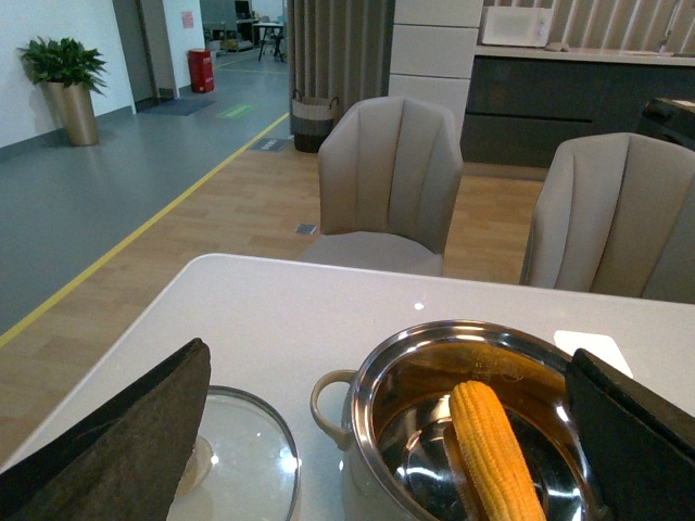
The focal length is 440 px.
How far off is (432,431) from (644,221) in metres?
0.98

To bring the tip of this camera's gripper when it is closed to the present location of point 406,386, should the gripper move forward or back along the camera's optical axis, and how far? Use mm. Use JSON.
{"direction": "forward", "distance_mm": 335}

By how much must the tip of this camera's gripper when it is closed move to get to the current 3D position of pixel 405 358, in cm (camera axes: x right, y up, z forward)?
(4.9, -6.8, 32.2)

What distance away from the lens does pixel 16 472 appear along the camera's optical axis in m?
0.06

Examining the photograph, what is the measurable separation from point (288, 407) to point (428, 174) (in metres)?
1.06

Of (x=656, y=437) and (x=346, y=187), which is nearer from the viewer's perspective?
(x=656, y=437)

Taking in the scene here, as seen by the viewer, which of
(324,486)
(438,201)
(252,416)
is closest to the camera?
(324,486)

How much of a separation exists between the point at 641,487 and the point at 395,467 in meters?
0.37

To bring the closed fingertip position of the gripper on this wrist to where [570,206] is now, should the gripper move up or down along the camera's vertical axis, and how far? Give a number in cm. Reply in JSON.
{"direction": "up", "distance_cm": 17.5}

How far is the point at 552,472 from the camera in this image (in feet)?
1.33

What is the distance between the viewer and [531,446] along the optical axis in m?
0.42

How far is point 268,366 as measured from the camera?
1.941 ft

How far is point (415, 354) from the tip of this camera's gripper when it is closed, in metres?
0.34

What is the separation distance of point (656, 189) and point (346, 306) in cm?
89.5

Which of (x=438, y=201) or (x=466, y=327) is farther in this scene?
(x=438, y=201)

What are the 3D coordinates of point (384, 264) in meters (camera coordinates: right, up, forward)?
(0.125, 0.009, 1.412)

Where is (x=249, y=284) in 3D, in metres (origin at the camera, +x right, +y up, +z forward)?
(-0.171, -0.031, 0.762)

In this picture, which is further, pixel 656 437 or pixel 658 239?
pixel 658 239

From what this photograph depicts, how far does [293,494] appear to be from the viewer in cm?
42.5

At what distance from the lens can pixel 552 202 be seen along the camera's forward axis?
1076 mm

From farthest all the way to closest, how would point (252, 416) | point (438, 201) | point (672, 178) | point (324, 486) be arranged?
1. point (438, 201)
2. point (672, 178)
3. point (252, 416)
4. point (324, 486)

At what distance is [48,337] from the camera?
164.3 cm

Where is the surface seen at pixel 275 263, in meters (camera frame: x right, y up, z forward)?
(-0.136, 0.007, 0.829)

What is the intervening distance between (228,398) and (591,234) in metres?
1.01

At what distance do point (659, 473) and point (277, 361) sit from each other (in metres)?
0.56

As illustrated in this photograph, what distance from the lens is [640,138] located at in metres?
1.10

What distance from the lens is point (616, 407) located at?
0.273ft
